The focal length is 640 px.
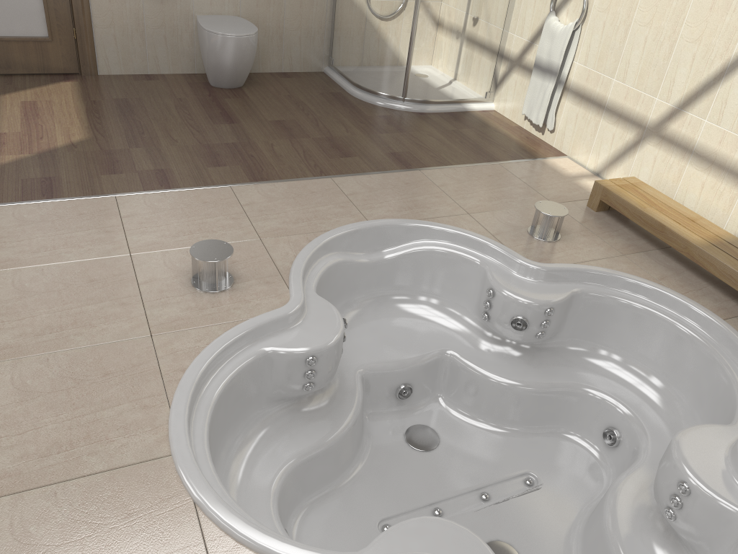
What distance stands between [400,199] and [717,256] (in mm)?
1372

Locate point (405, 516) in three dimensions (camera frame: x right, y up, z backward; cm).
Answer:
(13, -87, -234)

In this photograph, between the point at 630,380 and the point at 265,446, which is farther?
the point at 630,380

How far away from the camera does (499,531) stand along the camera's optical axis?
231 cm

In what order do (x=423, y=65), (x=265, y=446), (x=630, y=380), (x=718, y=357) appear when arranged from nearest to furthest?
(x=265, y=446) → (x=718, y=357) → (x=630, y=380) → (x=423, y=65)

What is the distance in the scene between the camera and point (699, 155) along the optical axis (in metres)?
2.98

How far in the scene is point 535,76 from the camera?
383 centimetres

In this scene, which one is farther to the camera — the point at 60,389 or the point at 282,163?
the point at 282,163

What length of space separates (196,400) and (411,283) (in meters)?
1.30

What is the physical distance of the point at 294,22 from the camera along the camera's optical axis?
4.37 m

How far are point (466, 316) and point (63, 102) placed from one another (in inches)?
101

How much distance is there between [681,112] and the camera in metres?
3.03

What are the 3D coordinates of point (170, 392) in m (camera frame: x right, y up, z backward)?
(-0.57, -0.33, -1.83)

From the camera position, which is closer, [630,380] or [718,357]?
[718,357]

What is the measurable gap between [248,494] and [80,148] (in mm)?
1983

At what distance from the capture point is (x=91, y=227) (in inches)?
99.3

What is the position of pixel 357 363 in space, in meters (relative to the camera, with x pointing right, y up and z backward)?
(-0.05, -0.36, -2.62)

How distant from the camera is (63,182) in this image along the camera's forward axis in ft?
9.20

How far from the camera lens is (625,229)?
120 inches

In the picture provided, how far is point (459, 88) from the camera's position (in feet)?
13.7

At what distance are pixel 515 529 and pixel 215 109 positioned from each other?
2789 mm

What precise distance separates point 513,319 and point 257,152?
5.24 ft

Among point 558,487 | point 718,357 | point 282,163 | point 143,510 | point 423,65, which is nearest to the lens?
point 143,510
